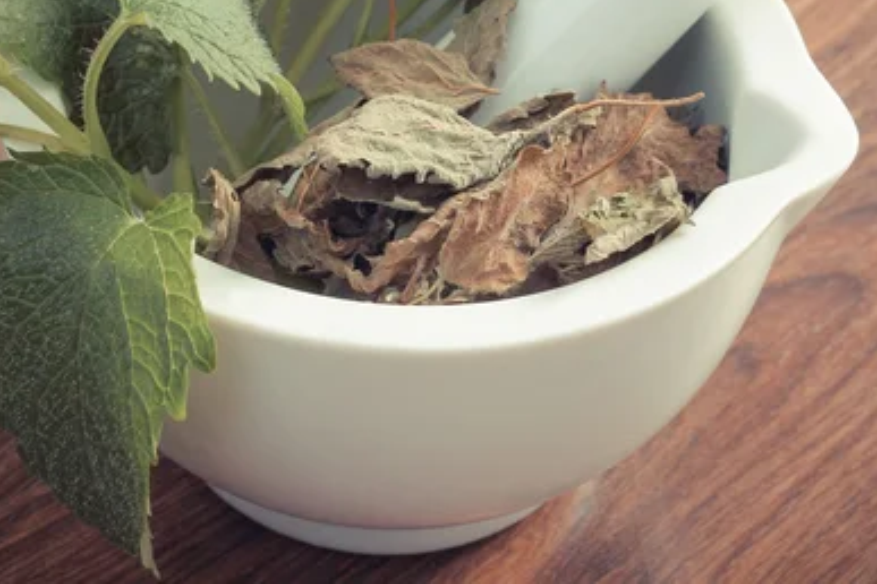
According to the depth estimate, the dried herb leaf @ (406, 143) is 16 in from the camera.
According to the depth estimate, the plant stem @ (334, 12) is 18 in from the camera.
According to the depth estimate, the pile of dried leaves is 16 in from the camera.
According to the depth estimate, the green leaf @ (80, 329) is 15 in from the camera.
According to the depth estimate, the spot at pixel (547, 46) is 17 in from the camera.
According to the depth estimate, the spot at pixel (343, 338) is 15 in from the camera.
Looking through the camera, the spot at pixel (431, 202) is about 16 in away.
